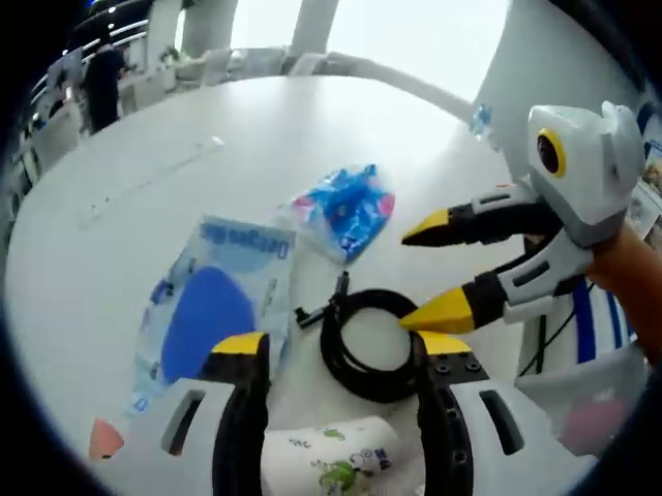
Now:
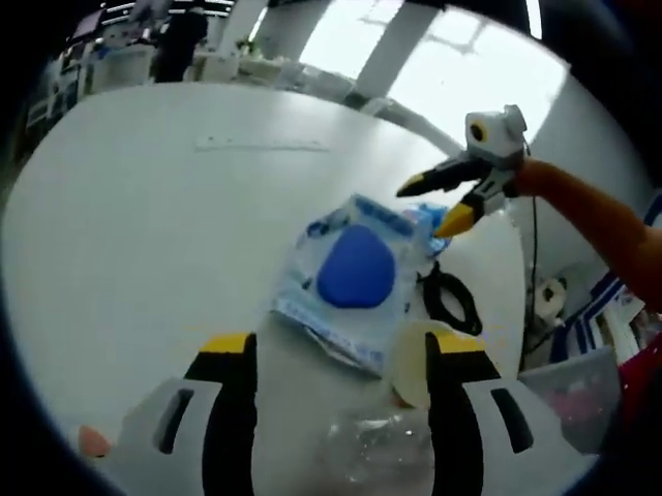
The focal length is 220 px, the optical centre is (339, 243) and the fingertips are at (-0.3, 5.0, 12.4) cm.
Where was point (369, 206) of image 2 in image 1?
[221, 229]
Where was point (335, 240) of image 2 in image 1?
[178, 299]
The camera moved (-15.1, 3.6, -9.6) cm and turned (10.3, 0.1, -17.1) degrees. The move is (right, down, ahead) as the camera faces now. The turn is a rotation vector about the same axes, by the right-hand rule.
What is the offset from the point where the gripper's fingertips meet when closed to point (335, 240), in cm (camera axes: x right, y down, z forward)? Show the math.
In image 1: (178, 299)
Lens distortion: too large to triangulate
Estimated depth ≈ 23.8 cm
Right of the camera = (x − centre x) × depth / focal length = (335 − 339) × 23.8 / 220 = -0.4 cm
Down from the camera = (y − centre y) × depth / focal length = (240 − 243) × 23.8 / 220 = -0.3 cm
Offset = (right, down, depth) − fingertips = (-0.4, -0.3, 23.8) − (-0.3, 5.0, 12.4) = (-0.1, -5.3, 11.4) cm
Would closing now pinch that exact spot? no
